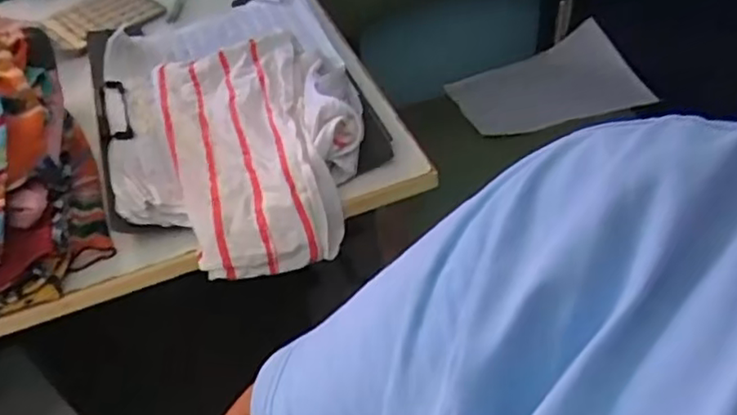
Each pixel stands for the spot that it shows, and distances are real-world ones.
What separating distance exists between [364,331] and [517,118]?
840mm

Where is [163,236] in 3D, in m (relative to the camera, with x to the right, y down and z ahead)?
(-0.160, 0.023, 0.510)

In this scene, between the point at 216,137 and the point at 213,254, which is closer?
the point at 213,254

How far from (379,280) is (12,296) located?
0.306 meters

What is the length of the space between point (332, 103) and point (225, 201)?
11.7cm

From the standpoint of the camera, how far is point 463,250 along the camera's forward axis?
0.841 ft

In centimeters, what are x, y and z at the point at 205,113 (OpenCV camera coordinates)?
(-15.1, -8.6, 60.5)

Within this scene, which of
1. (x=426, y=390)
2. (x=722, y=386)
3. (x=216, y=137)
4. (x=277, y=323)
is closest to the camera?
(x=722, y=386)

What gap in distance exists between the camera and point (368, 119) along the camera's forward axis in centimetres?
56.1

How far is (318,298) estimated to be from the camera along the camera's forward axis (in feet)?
3.153

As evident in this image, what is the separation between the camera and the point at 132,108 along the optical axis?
2.082 ft

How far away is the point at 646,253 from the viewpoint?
0.673ft

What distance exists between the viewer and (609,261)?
20.9cm

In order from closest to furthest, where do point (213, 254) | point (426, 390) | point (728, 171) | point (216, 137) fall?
point (728, 171), point (426, 390), point (213, 254), point (216, 137)

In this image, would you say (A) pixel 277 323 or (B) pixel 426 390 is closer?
(B) pixel 426 390

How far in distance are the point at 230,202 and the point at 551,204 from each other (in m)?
0.341

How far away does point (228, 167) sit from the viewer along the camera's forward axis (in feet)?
1.814

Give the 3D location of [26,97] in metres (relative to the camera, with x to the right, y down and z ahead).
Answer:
(-0.272, -0.087, 0.520)

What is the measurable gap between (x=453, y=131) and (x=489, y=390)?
2.553 feet

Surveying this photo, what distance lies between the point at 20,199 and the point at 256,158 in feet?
0.586

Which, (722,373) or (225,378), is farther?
(225,378)

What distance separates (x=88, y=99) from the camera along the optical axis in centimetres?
64.1

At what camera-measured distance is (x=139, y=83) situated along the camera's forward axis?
0.661m
